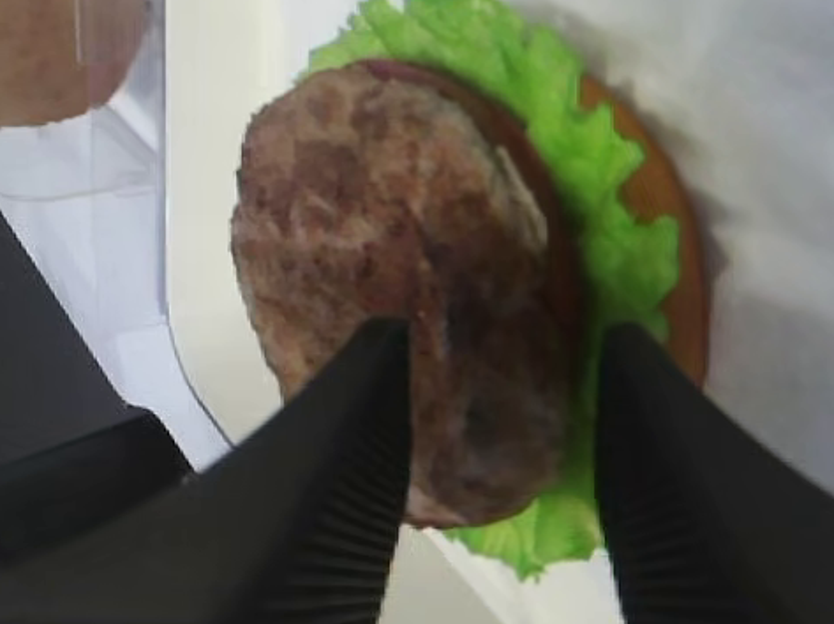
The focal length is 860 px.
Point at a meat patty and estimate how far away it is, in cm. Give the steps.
Location: (394, 203)
Edge pixels: (338, 71), (493, 520)
Apparent size = sqrt((493 - 338)**2 + (520 - 71)**2) = 475 px
True size ~ 8.0 cm
Distance from the camera = focal length * true size / apparent size = 860 * 8.0 / 475 = 14.5 cm
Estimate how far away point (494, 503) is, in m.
0.142
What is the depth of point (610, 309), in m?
0.139
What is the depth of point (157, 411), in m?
0.400
